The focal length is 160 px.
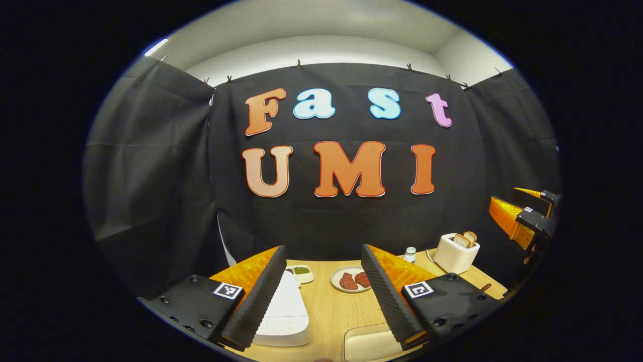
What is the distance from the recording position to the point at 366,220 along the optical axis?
0.79 m

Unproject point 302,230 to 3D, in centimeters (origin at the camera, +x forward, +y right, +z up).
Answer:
(86.9, -10.6, -30.5)

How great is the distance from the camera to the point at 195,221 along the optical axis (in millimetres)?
752

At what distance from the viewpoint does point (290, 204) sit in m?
0.88

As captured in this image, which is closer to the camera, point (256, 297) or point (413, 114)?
point (256, 297)

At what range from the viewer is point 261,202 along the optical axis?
91.1 cm

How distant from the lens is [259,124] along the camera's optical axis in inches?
35.03

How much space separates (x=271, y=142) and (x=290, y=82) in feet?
1.60

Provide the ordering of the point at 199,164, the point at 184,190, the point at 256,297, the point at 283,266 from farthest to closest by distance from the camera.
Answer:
the point at 199,164 → the point at 184,190 → the point at 283,266 → the point at 256,297

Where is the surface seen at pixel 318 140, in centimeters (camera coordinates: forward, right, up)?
(82.3, -1.7, 25.8)

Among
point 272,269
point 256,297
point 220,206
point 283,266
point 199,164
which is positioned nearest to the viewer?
point 256,297

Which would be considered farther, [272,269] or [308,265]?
[308,265]

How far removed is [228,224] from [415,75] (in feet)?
5.82

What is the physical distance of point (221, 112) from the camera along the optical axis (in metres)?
0.94

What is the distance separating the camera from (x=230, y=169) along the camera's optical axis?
963mm

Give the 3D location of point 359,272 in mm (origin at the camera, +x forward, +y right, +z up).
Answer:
(627, 180, -475)

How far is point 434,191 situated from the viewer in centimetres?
72.7

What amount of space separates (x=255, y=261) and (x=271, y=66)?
1.41 meters

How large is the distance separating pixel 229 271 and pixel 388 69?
1.24 meters

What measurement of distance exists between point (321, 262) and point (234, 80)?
63.59 inches

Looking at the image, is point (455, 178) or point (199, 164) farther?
point (199, 164)

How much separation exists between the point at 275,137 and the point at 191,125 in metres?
0.62

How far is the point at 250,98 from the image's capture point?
900 millimetres
